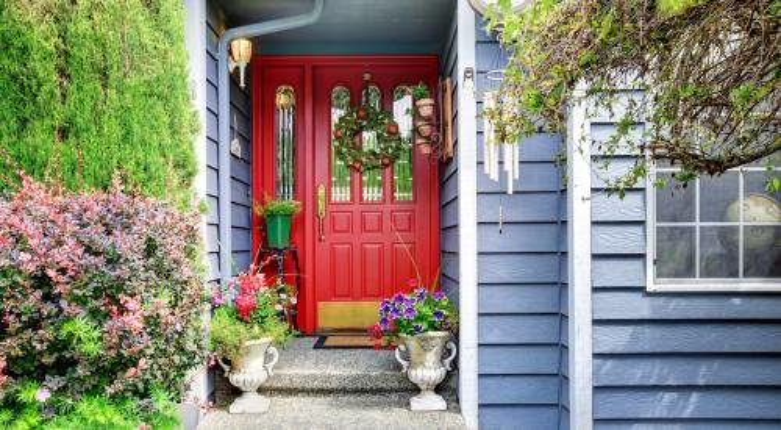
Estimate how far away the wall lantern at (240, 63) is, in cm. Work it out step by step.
Endpoints: (243, 37), (242, 89)
True size: about 33.2 cm
Size in the image = sqrt((243 - 242)^2 + (89 - 37)^2) = 52 px
Focal length: about 640 px
Depth = focal length * true size / size in the image = 640 * 33.2 / 52 = 408.6 cm
